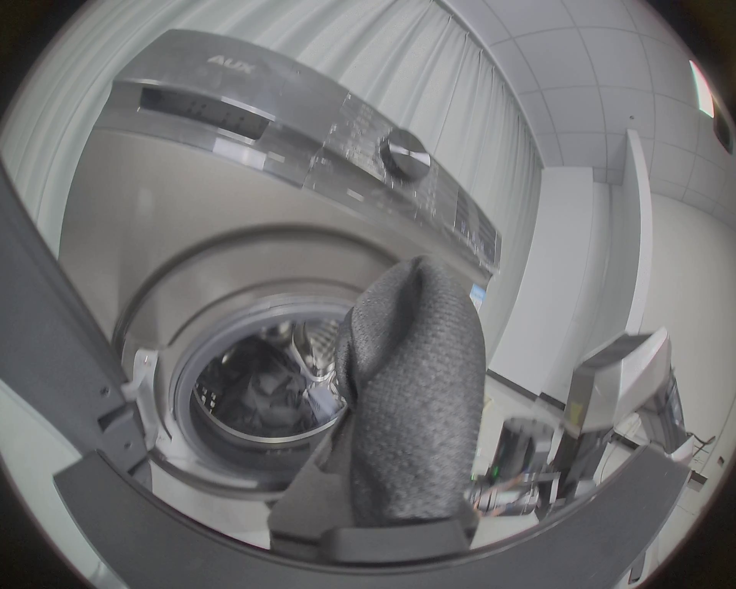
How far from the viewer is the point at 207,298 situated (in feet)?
0.474

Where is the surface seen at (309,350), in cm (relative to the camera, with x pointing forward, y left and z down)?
(54.7, 17.0, 16.4)

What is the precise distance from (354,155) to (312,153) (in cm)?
3.8

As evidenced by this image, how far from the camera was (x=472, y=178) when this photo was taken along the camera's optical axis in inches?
41.45

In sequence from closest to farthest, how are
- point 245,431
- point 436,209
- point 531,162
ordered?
1. point 436,209
2. point 245,431
3. point 531,162

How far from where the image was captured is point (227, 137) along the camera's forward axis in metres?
0.108

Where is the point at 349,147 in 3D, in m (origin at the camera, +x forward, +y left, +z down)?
(0.153, 0.017, -0.131)

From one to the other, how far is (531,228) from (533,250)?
0.259 m

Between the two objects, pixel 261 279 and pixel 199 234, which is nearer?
pixel 199 234

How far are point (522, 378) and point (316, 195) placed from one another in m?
2.538

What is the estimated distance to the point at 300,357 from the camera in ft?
1.733

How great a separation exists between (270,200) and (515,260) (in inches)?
88.45

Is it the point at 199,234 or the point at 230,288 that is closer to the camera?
the point at 199,234

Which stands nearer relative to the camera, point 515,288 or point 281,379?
point 281,379

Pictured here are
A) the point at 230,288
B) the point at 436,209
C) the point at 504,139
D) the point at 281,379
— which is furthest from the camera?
the point at 504,139

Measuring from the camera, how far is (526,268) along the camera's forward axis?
1959 mm

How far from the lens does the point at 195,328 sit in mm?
143

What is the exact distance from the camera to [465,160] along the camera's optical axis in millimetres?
986

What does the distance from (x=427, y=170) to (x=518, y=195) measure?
2.053 m

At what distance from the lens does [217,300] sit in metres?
0.150

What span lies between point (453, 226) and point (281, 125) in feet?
0.751

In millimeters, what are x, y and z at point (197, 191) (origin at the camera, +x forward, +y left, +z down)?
(111, 129, -77)

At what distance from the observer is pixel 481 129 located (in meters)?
1.017
